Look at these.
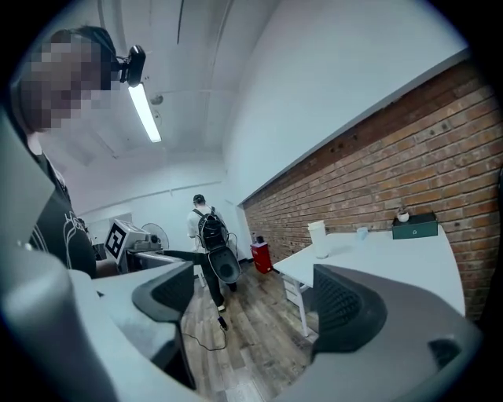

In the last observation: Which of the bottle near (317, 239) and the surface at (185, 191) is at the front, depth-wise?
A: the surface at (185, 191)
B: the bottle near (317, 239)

B

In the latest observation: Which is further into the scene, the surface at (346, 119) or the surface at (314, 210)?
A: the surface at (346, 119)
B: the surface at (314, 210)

B

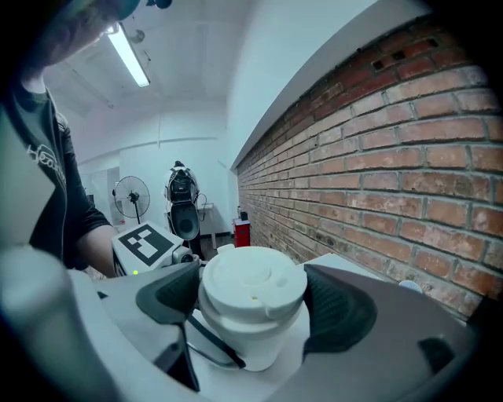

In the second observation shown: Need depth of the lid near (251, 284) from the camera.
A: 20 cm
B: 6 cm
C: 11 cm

B

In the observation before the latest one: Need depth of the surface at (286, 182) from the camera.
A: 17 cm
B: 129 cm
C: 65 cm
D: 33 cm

B

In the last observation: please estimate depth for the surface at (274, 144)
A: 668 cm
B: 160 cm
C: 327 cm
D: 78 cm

D

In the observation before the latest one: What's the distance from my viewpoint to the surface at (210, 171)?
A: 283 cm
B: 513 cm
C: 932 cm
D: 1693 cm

A

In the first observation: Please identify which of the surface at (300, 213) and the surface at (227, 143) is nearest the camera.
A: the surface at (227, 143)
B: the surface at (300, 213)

B

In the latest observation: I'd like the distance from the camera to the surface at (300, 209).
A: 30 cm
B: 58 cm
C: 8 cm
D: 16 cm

B

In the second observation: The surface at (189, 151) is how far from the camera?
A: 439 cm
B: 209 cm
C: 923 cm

B

